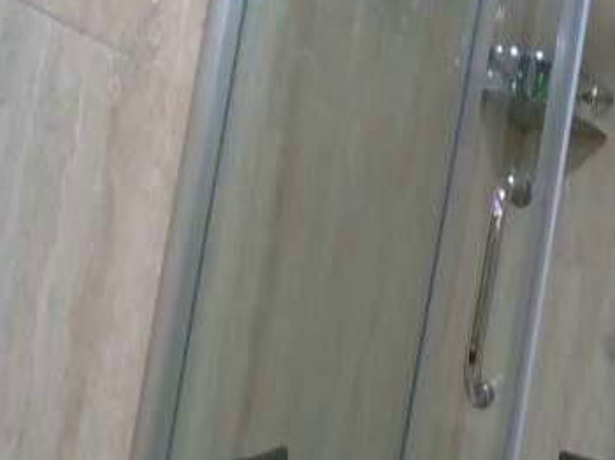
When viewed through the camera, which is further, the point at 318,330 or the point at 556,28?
the point at 318,330

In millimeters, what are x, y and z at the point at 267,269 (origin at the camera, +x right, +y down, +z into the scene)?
(-42, 34, 667)

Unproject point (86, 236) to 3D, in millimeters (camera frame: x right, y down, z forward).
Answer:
(-237, 7, 673)

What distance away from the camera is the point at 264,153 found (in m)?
0.702

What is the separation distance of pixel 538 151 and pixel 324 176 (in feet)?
0.772

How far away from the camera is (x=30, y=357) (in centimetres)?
64.7

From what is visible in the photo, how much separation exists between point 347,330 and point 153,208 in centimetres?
28.8

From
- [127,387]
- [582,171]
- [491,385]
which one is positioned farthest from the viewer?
[582,171]

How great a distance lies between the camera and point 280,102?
2.289ft

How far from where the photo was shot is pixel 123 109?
0.688m

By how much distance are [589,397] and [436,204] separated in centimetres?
77.6

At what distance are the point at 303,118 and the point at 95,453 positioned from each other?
0.381 metres

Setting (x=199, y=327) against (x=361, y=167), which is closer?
(x=361, y=167)

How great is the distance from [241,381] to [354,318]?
177 mm

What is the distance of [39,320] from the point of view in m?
0.650

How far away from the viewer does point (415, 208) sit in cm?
51.7

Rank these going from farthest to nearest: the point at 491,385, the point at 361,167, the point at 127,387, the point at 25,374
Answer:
the point at 127,387, the point at 25,374, the point at 361,167, the point at 491,385

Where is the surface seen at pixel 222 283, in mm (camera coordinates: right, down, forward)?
(-99, 50, 717)

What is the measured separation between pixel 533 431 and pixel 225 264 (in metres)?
0.758

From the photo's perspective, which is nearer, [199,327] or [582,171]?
[199,327]

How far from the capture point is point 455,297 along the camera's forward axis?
18.55 inches

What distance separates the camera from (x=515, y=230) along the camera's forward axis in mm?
461

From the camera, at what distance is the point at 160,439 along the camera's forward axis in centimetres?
71.9
